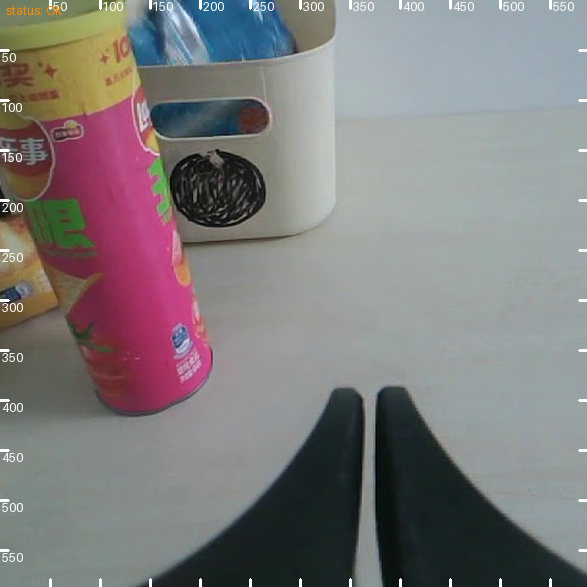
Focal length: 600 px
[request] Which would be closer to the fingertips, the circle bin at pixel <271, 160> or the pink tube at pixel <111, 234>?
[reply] That would be the pink tube.
